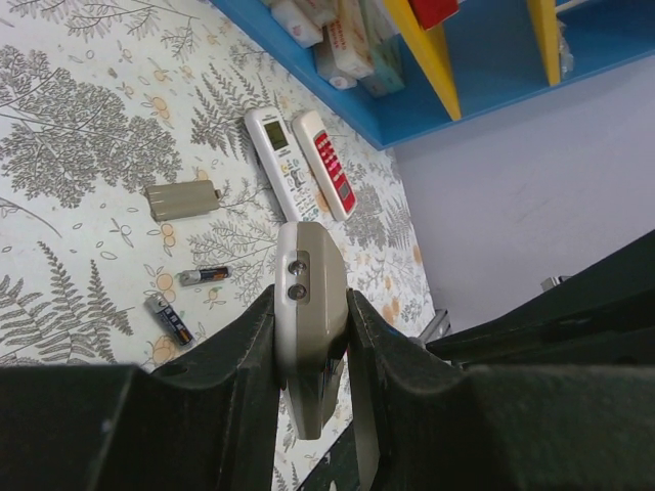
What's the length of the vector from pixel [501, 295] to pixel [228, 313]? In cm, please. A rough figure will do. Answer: 61 centimeters.
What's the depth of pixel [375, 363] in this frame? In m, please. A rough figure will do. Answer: 0.08 meters.
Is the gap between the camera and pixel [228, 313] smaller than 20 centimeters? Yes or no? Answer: No.
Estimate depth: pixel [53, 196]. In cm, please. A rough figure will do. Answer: 22 centimeters.
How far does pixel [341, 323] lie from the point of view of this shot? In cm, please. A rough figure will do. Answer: 12 centimeters.
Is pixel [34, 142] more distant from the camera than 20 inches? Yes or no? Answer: No.
